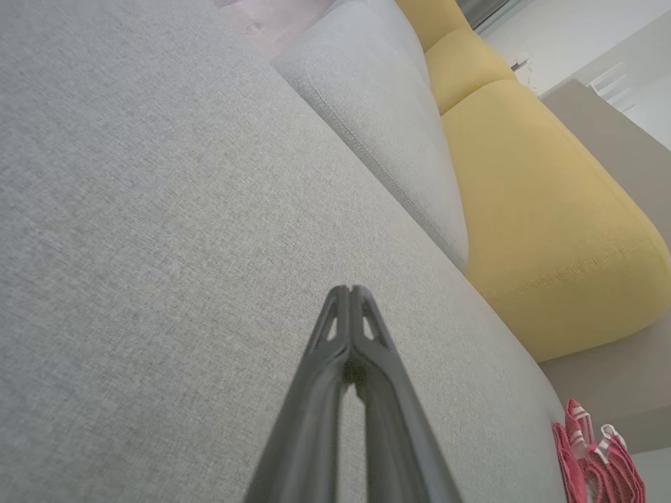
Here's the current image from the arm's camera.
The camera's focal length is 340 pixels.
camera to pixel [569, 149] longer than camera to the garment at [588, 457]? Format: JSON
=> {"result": true}
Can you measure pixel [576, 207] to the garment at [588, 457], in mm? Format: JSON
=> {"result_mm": 518}
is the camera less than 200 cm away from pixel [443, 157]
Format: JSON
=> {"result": true}
